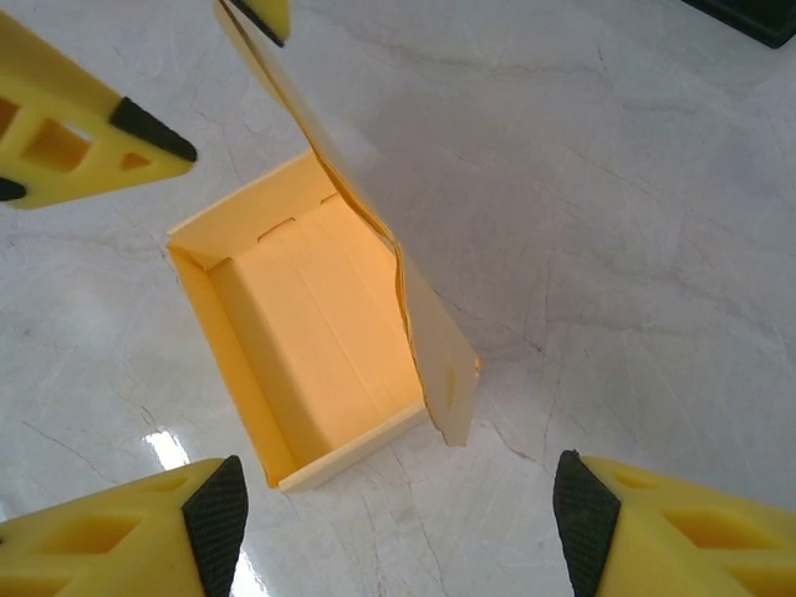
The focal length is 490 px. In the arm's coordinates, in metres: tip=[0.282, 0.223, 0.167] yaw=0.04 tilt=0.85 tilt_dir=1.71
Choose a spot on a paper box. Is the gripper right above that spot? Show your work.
Paper box: at (338, 348)
Spot straight below the gripper: (438, 493)
Error right in the image ≈ -0.052 m
Error up in the image ≈ 0.075 m
Image right, in the arm's axes = (cos(yaw), sin(yaw)) = (cos(0.04), sin(0.04)) = (0.999, 0.040)
Image up, in the arm's axes = (-sin(yaw), cos(yaw)) = (-0.040, 0.999)
Move = error right × image right + error up × image up = -0.052 × (0.999, 0.040) + 0.075 × (-0.040, 0.999) = (-0.055, 0.073) m
Target = tip + move = (0.282, 0.223) + (-0.055, 0.073) = (0.227, 0.296) m
Length of the move = √((-0.055)² + 0.073²) = 0.091 m
Lined up (within 0.02 m)? 0.091 ≥ 0.02, so no
